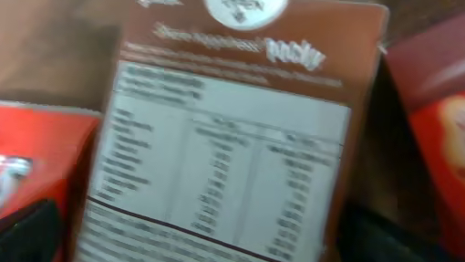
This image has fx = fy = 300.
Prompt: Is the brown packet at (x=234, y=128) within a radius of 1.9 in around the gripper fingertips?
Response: yes

